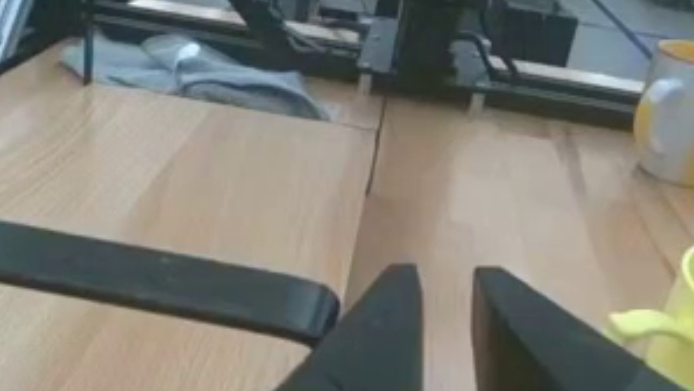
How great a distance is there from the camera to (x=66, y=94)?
1.890 ft

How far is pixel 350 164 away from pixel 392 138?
0.16 meters

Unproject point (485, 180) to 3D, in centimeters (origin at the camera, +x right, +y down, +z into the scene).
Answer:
(10.3, -1.1, 56.0)

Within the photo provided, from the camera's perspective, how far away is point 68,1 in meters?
0.72

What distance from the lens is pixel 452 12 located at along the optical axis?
2.282ft

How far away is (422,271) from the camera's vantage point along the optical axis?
431mm

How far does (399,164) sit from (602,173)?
177mm

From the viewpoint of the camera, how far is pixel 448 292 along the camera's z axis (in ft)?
1.36

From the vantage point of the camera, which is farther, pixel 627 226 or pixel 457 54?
pixel 457 54

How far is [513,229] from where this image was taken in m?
0.49

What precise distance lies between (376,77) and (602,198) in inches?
9.54

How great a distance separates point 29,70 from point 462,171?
351mm

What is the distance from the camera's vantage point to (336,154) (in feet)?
1.51

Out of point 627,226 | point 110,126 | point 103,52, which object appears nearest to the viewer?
point 110,126

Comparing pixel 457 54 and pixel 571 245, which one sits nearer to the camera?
pixel 571 245

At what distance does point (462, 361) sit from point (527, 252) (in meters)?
0.13

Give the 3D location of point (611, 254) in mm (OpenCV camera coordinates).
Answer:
(172, 38, 487)

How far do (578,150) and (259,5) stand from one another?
12.67 inches

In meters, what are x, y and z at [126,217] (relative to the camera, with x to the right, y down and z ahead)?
(-0.102, 0.010, 0.353)

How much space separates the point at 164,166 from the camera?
0.41m

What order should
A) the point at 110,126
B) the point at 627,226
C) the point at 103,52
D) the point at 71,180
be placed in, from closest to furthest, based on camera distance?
the point at 71,180 < the point at 110,126 < the point at 627,226 < the point at 103,52

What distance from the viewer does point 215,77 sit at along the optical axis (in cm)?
56.4
